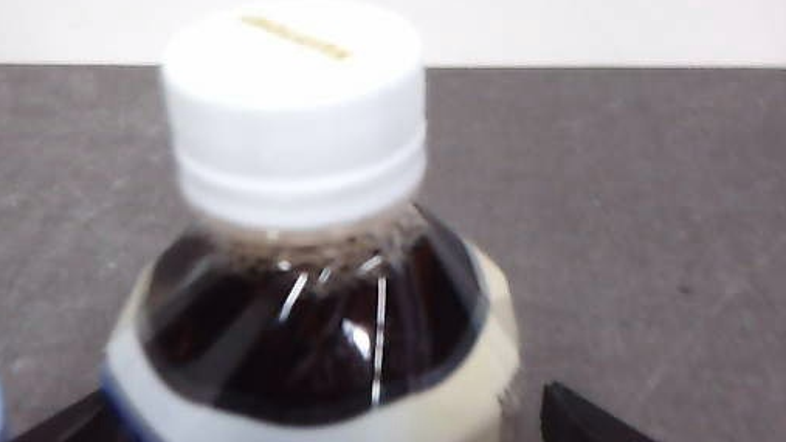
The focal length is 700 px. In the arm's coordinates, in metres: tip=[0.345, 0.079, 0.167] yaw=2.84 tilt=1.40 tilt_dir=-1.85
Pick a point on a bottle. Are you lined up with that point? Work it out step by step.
Bottle: at (303, 321)
Spot straight below the gripper: (334, 409)
Offset right in the image ≈ 0.000 m
Offset up in the image ≈ -0.024 m, after correcting for the viewing angle (in raw pixels, the point is above the landing spot)
Image right, in the arm's axes = (cos(yaw), sin(yaw)) = (cos(2.84), sin(2.84)) = (-0.955, 0.297)
Image up, in the arm's axes = (-sin(yaw), cos(yaw)) = (-0.297, -0.955)
Move = offset right × image right + offset up × image up = 0.000 × (-0.955, 0.297) + (-0.024) × (-0.297, -0.955) = (0.007, 0.023) m
Target = tip + move = (0.345, 0.079) + (0.007, 0.023) = (0.352, 0.102) m
Length of the move = √(0.007² + 0.023²) = 0.024 m
Lined up (within 0.02 m)? 0.024 ≥ 0.02, so no
